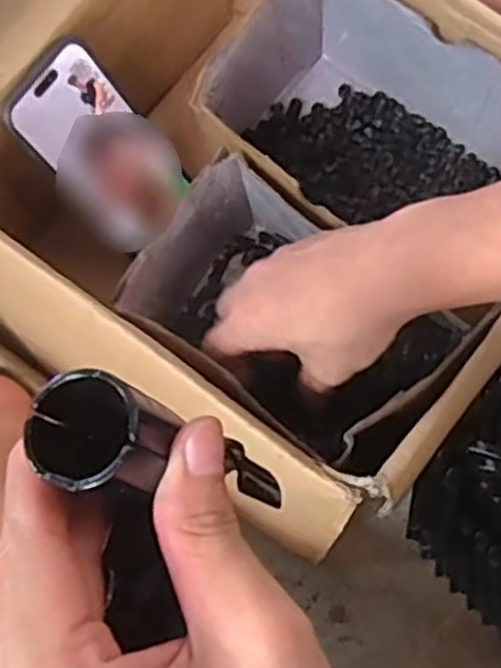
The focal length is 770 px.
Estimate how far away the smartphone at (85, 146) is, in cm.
50.3
